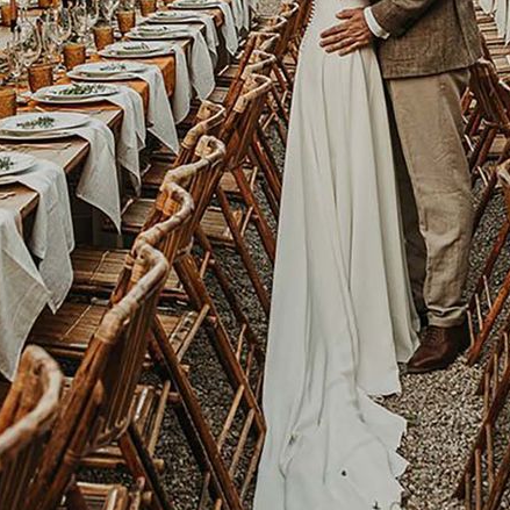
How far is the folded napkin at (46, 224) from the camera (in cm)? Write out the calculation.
Edges: (29, 155), (56, 310)
True size ≈ 40.7 cm
Size in pixels = √((56 − 29)² + (310 − 155)²) = 157 px
Focal length ≈ 1330 px
Depth = focal length × true size ÷ size in pixels = 1330 × 40.7 ÷ 157 = 344.8 cm
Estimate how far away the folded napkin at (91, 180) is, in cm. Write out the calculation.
Edges: (80, 112), (118, 232)
True size ≈ 38.6 cm
Size in pixels = √((118 − 80)² + (232 − 112)²) = 126 px
Depth = focal length × true size ÷ size in pixels = 1330 × 38.6 ÷ 126 = 407.4 cm
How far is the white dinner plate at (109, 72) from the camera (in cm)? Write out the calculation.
Edges: (67, 73), (135, 73)
True size ≈ 26.5 cm
Size in pixels = 135 − 67 = 68 px
Depth = focal length × true size ÷ size in pixels = 1330 × 26.5 ÷ 68 = 518.3 cm
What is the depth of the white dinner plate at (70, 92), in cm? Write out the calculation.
Edges: (33, 93), (117, 93)
True size ≈ 29.8 cm
Size in pixels = 117 − 33 = 84 px
Depth = focal length × true size ÷ size in pixels = 1330 × 29.8 ÷ 84 = 471.8 cm
